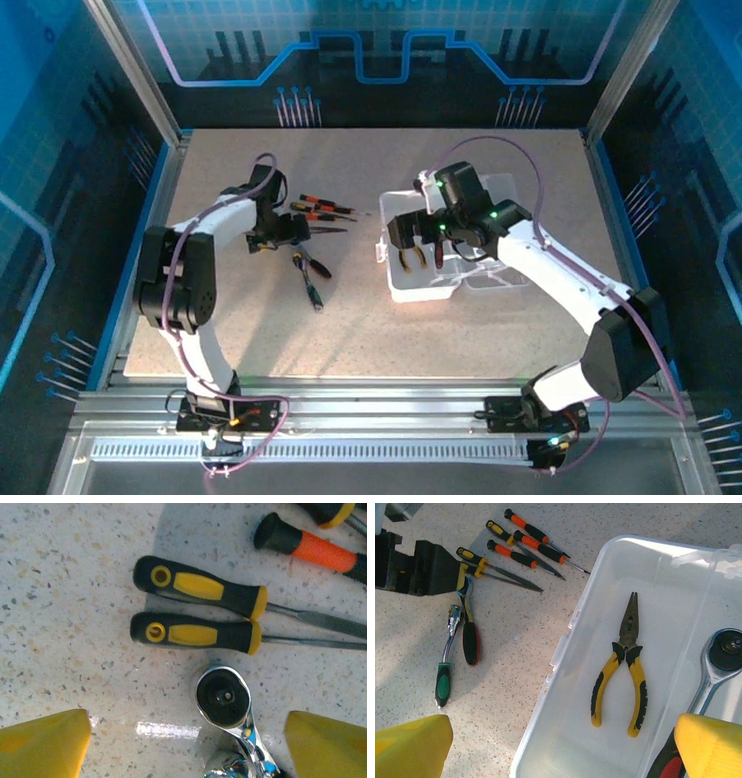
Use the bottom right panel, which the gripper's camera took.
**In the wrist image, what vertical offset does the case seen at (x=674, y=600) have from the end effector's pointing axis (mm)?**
1 up

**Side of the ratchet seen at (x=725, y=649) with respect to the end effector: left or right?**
right

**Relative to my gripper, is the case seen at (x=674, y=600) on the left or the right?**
right

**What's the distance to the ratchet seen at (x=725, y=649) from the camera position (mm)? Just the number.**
159

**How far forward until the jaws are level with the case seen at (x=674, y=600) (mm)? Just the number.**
188

